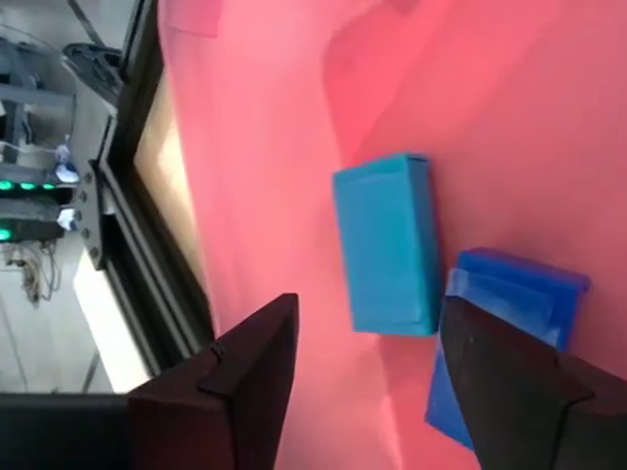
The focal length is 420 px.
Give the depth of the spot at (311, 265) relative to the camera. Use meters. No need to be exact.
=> Roughly 0.20 meters from the viewpoint.
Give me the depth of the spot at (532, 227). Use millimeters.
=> Depth: 130 millimeters.
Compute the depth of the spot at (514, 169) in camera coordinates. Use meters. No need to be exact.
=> Looks like 0.13 meters.
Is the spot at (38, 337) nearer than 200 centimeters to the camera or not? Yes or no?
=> No
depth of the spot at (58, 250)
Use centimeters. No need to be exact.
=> It's about 378 centimeters away.
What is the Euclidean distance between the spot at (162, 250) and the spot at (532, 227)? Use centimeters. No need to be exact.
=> Roughly 23 centimeters.
